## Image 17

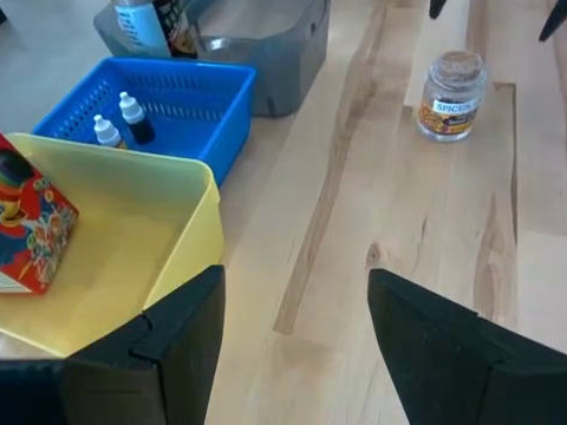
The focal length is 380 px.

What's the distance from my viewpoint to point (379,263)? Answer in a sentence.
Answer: It's 25.1 centimetres away.
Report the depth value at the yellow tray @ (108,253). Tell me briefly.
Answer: About 27.7 centimetres.
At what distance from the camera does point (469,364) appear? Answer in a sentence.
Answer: The camera is 6.4 centimetres from point (469,364).
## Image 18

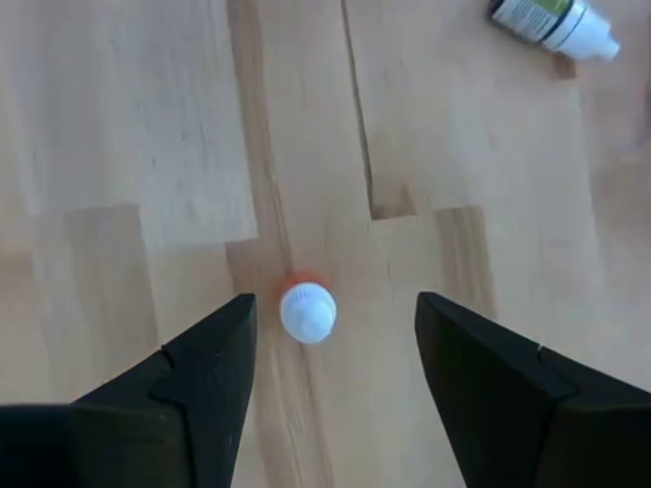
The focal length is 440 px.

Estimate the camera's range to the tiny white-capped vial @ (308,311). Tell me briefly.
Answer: Estimated at 12.8 centimetres.
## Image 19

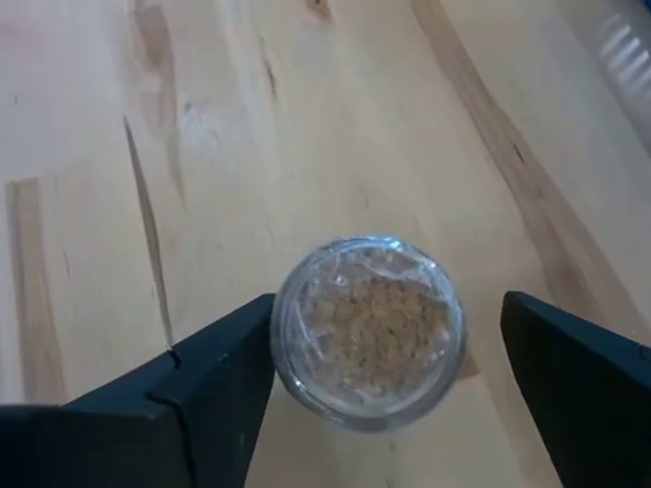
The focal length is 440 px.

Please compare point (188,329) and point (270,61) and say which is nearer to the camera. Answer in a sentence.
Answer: The closer one is point (188,329).
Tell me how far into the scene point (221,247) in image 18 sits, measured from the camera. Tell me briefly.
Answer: Depth: 16.7 centimetres.
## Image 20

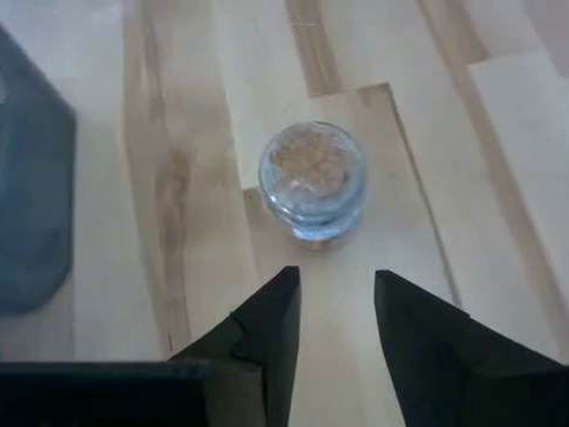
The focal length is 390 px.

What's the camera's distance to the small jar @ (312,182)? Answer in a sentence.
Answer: It's roughly 13.1 centimetres from the lens.
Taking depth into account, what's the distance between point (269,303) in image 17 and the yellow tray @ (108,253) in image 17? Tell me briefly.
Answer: Best guess: 13.0 centimetres.
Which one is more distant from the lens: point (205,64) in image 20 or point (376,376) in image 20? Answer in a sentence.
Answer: Point (205,64) in image 20 is deeper.
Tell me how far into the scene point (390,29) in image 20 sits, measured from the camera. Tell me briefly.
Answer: Maybe 21.7 centimetres.
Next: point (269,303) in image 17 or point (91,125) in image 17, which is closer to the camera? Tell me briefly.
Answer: Closer: point (269,303) in image 17
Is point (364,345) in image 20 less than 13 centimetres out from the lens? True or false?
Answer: false
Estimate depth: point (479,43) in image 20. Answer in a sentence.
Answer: It's roughly 20.7 centimetres from the lens.
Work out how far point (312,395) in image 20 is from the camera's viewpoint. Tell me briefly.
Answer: 16.0 centimetres or so.
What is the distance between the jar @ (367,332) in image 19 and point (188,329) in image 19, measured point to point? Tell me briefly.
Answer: approx 7.9 centimetres
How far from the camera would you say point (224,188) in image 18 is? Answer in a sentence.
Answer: It's 16.7 centimetres away.
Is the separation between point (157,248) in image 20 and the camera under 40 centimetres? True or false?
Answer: true
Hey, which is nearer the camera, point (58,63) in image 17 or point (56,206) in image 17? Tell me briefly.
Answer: point (56,206) in image 17
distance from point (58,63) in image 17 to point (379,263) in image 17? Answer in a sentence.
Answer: They're about 253.7 centimetres apart.
